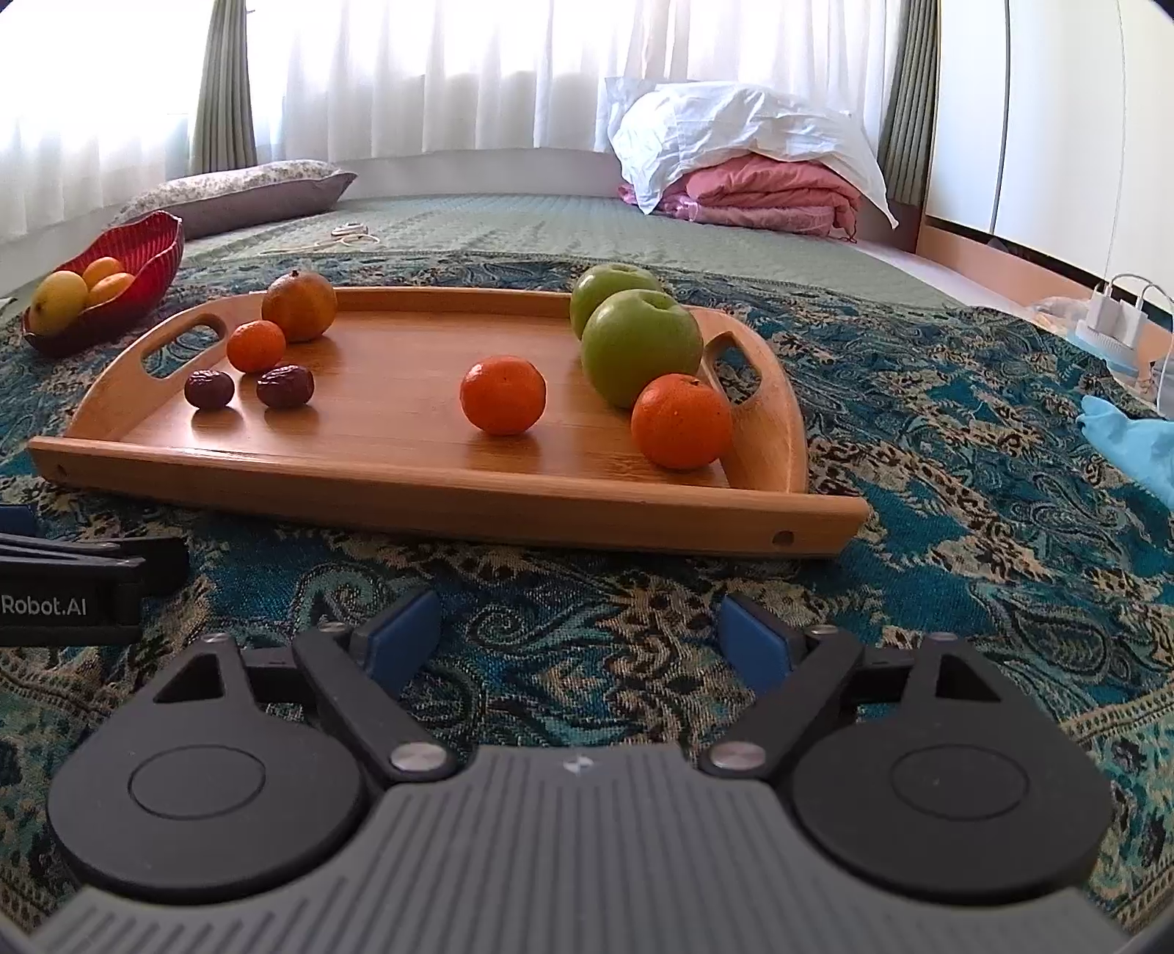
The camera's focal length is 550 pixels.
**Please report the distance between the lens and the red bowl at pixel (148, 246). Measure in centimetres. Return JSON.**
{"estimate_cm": 45.8}

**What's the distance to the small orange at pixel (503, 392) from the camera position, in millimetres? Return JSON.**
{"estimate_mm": 221}

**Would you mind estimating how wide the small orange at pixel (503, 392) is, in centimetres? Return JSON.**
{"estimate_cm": 3.6}

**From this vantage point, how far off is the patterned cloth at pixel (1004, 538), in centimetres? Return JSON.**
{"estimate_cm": 20.1}

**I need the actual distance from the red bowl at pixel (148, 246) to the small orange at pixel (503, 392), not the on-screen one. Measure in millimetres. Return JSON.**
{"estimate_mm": 587}

